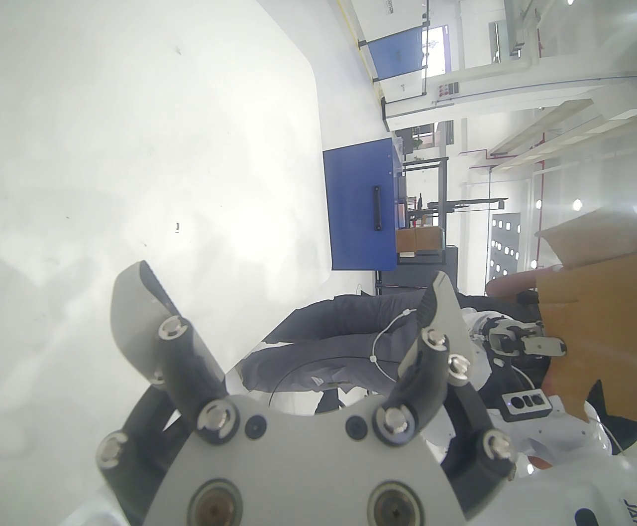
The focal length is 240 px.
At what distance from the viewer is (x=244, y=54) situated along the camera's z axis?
375 mm

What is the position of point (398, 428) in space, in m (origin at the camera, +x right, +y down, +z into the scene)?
(0.022, 0.040, 0.057)

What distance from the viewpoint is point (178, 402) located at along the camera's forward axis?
0.066 metres

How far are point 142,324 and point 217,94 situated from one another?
14.18 inches

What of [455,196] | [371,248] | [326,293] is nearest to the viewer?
[371,248]

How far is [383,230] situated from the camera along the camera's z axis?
0.751 m

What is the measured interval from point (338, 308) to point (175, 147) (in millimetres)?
896

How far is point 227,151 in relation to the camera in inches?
13.50

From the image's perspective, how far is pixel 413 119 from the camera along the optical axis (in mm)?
5276

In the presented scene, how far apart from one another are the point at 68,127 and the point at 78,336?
0.168 metres

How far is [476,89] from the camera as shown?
446.4 cm

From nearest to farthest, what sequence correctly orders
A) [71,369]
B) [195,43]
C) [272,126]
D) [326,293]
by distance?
1. [71,369]
2. [195,43]
3. [272,126]
4. [326,293]

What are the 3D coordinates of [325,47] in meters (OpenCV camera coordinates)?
(0.188, -2.484, 2.633)

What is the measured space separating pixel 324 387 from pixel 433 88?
6346 mm

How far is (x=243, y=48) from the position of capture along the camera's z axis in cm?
37.1

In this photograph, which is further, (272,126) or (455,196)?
(455,196)

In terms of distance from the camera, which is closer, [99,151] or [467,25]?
[99,151]

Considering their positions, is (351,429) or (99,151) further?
(99,151)

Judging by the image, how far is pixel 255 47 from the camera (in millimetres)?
399

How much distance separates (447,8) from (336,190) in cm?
647.6

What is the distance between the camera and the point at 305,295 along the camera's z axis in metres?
0.587

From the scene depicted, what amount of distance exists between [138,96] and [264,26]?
1.154 ft

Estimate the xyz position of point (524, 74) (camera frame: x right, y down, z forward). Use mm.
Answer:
(4006, -3498, 3998)
